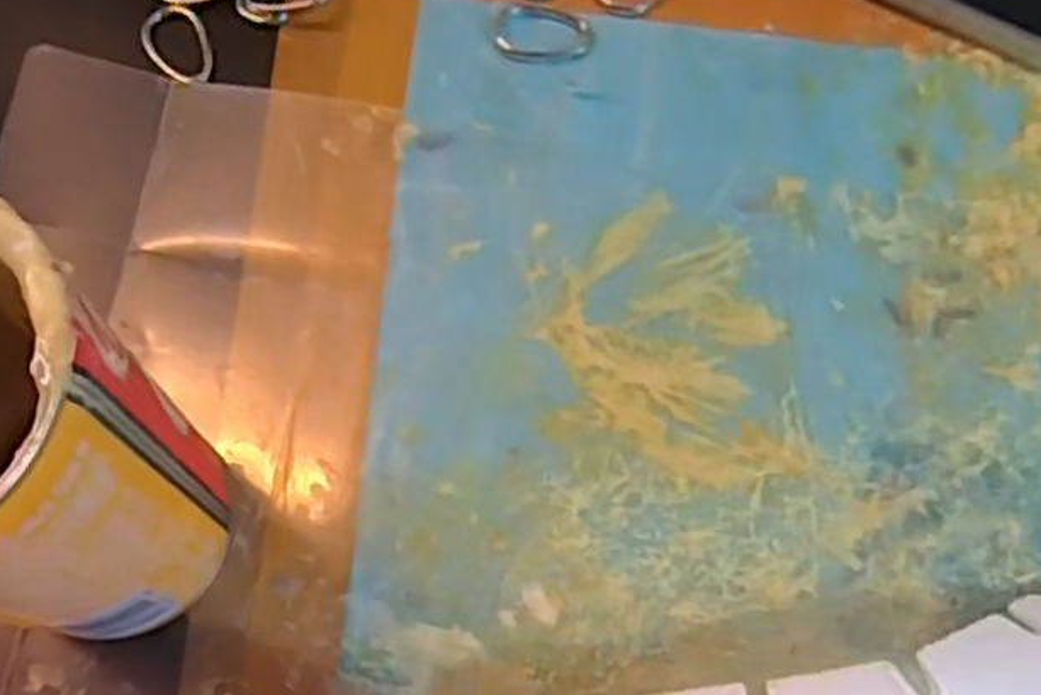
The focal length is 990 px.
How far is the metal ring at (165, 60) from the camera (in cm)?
29.7
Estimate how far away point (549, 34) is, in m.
0.298
